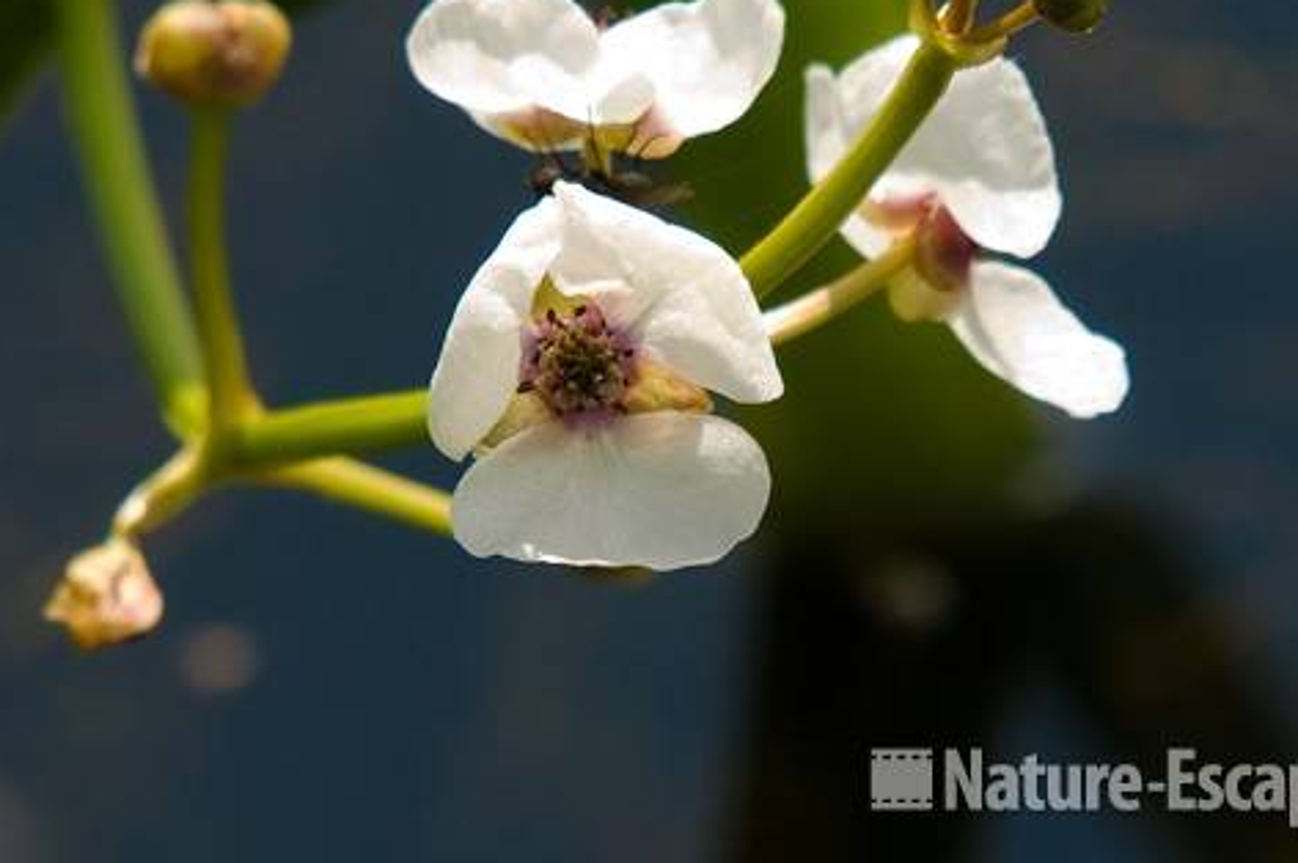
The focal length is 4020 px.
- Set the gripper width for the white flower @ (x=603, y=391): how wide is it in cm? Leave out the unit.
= 2.0
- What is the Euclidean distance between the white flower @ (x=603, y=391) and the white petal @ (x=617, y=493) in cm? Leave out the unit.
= 0.6
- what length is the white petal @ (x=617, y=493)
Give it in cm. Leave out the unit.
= 1.7
